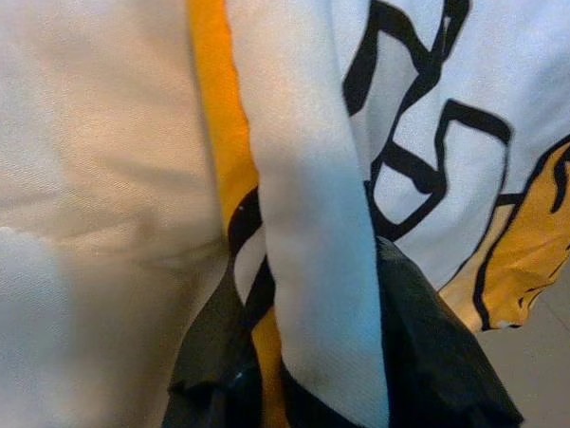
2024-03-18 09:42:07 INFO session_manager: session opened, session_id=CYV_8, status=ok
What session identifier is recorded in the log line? CYV_8
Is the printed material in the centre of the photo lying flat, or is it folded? It is folded.
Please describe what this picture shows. The picture is a close-up of white fabric with bold black outlines and orange areas, bunched into a raised fold between two dark gripper fingers, with a plain pale surface on the left.
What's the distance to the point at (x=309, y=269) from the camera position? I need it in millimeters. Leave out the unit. 57
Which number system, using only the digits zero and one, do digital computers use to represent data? The binary system.
